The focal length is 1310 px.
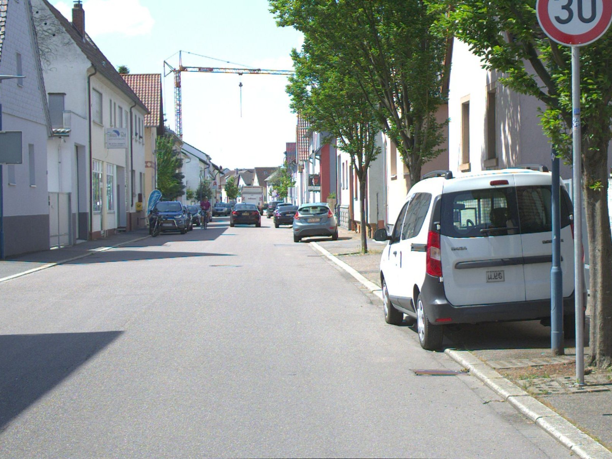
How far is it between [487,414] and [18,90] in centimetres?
2928

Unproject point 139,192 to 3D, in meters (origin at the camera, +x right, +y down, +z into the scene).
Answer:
(-8.55, -1.90, 67.55)

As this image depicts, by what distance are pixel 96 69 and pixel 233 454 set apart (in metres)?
45.5

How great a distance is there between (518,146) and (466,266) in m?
11.3

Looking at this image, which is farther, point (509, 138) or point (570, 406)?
point (509, 138)

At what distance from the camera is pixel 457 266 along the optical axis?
13.0m

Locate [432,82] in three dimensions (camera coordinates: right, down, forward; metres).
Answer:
(2.17, -2.51, 22.40)

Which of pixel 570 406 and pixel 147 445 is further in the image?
pixel 570 406

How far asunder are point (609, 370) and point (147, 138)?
6305 cm

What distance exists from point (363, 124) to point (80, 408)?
87.2 ft

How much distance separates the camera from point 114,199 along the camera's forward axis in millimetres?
57820

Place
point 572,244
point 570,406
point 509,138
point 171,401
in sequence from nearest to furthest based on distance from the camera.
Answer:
point 570,406, point 171,401, point 572,244, point 509,138

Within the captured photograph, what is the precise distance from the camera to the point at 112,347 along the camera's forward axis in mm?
13722

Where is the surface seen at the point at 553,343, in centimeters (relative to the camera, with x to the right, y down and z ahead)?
(254, 116, 1339)

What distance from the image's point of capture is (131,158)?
63.9 meters

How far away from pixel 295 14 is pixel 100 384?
13.0m

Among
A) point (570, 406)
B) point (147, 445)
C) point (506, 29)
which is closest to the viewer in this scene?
point (147, 445)

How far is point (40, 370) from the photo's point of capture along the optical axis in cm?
1212

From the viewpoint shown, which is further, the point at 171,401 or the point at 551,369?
the point at 551,369

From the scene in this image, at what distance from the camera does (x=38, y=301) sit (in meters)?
20.3

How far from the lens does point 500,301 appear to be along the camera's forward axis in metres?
12.9

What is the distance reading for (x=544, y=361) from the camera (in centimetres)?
1203

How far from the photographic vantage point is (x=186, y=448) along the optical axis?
8.14m
